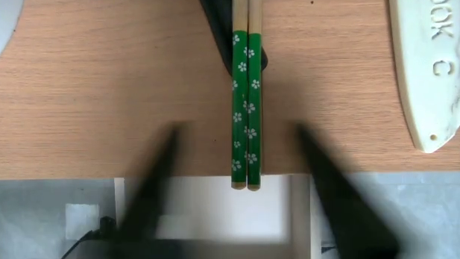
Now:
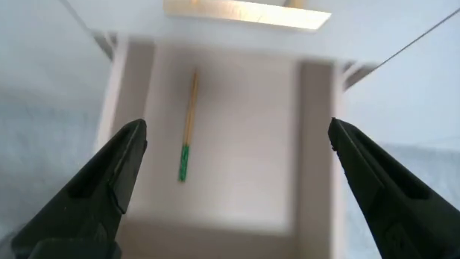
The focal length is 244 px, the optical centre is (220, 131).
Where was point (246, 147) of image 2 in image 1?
hidden
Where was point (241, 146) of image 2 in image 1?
hidden
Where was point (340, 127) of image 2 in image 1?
on the gripper
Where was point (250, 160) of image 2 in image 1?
hidden
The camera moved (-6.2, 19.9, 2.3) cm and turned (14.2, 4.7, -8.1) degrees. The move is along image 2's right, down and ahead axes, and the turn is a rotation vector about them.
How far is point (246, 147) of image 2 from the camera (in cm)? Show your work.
In image 1: hidden, so can't triangulate
Depth by eye ≈ 51.8 cm
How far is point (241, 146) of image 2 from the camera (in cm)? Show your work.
In image 1: hidden, so can't triangulate
Depth by eye ≈ 51.7 cm
